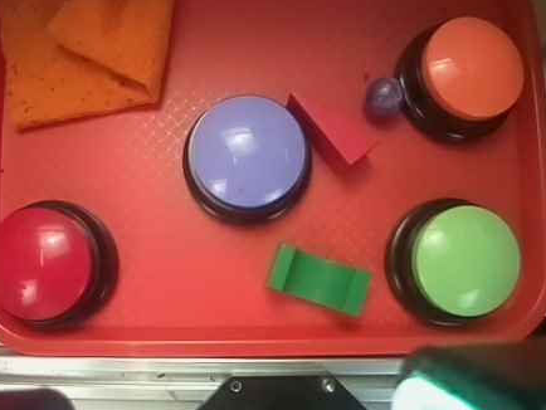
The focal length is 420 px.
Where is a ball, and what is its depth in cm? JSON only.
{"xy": [383, 98], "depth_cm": 27.5}
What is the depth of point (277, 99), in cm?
30.0
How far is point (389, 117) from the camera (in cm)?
29.8
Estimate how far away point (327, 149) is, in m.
0.28
